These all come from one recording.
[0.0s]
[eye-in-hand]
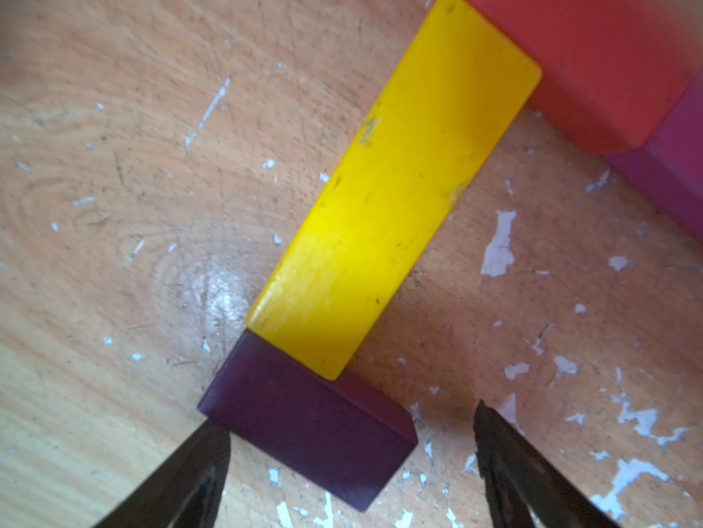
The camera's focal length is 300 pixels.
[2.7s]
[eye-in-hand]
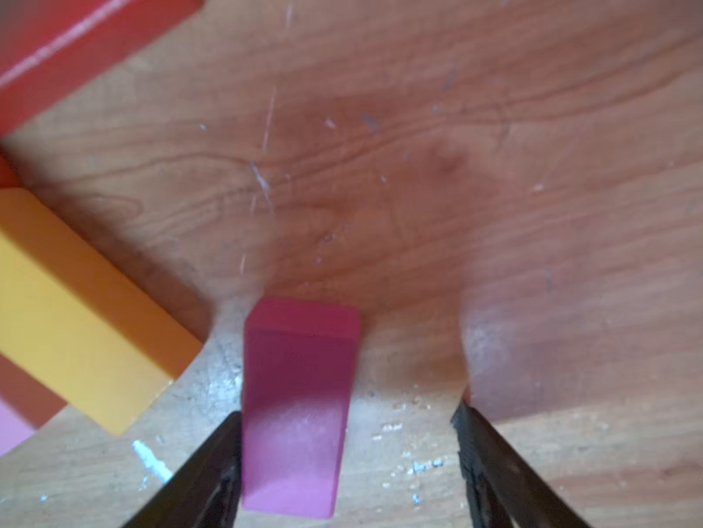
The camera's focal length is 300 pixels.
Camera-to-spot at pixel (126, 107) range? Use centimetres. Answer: about 7.3cm
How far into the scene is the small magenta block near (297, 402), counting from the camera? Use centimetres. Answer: about 8.1cm
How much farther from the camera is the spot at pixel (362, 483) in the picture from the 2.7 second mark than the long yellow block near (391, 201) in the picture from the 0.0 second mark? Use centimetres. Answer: 3.4cm
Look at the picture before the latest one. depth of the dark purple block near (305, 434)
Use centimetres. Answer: about 8.8cm
